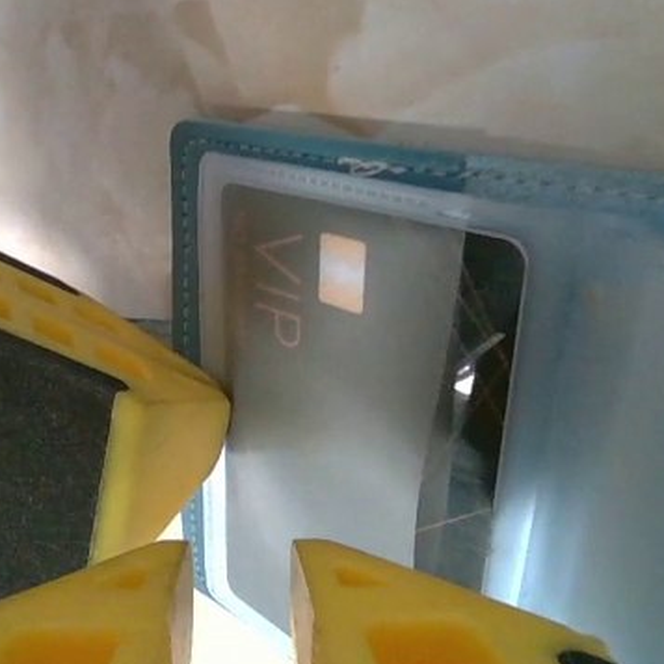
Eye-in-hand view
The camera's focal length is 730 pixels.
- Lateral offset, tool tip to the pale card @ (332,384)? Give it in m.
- 0.014 m to the right
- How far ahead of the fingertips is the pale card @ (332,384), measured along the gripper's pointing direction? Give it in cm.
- 2.9 cm
